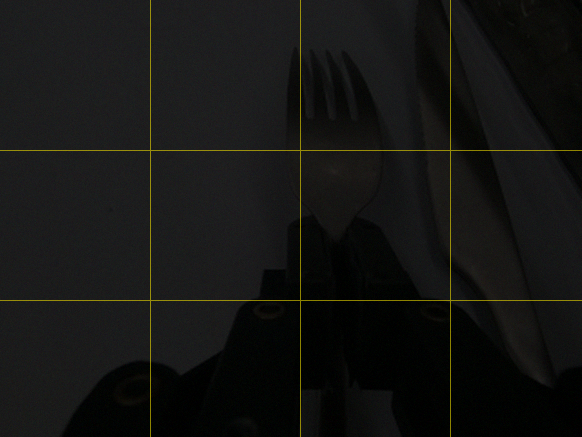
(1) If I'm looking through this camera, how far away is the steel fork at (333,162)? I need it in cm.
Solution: approx. 9.5cm
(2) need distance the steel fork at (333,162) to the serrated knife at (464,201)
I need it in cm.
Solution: approx. 4.4cm
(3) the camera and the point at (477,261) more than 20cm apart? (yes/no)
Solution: no
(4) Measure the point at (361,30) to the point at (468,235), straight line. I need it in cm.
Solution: approx. 7.4cm
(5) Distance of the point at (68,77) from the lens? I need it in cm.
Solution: approx. 12.6cm
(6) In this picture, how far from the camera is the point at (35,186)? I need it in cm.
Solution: approx. 11.7cm
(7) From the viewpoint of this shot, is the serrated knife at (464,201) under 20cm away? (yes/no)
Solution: yes
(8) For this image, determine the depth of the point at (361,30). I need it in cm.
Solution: approx. 12.9cm
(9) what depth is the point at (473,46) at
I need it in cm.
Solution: approx. 12.7cm
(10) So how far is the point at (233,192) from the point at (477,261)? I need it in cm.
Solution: approx. 7.1cm
